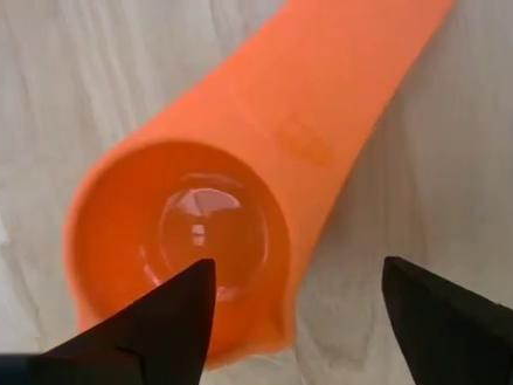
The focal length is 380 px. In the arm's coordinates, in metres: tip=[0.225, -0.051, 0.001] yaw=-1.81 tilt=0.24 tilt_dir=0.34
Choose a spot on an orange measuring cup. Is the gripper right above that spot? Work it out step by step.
Orange measuring cup: at (215, 187)
Going straight down, the gripper lands at: (303, 270)
Error right in the picture ≈ -0.026 m
Error up in the picture ≈ 0.026 m
Picture right, in the arm's axes = (cos(yaw), sin(yaw)) = (cos(-1.81), sin(-1.81)) = (-0.237, -0.972)
Picture up, in the arm's axes = (-sin(yaw), cos(yaw)) = (0.972, -0.237)
Move = error right * picture right + error up * picture up = -0.026 * (-0.237, -0.972) + 0.026 * (0.972, -0.237) = (0.031, 0.019) m
New position = tip + move = (0.225, -0.051) + (0.031, 0.019) = (0.256, -0.032) m
Distance to move = sqrt(0.031^2 + 0.019^2) = 0.036 m
Lined up (within 0.02 m)? 0.036 >= 0.02, so no
